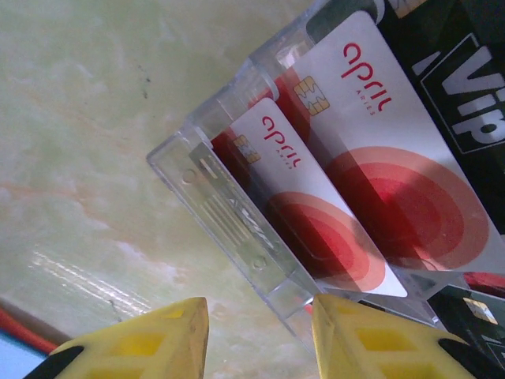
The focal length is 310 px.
Q1. Suppose the image is mirrored top-to-bottom; is the dark card seen at (x=465, y=88) then positioned lower in it than the credit cards seen at (x=379, y=181)?
A1. yes

Q2. In the image, which direction should the credit cards seen at (x=379, y=181) be nudged to increase its distance from the dark card seen at (x=465, y=88), right or left?
A2. left

Q3. If the image is cropped to the columns between its left edge and the credit cards seen at (x=379, y=181)'s center, is the dark card seen at (x=465, y=88)'s center inside the crop?
A3. no

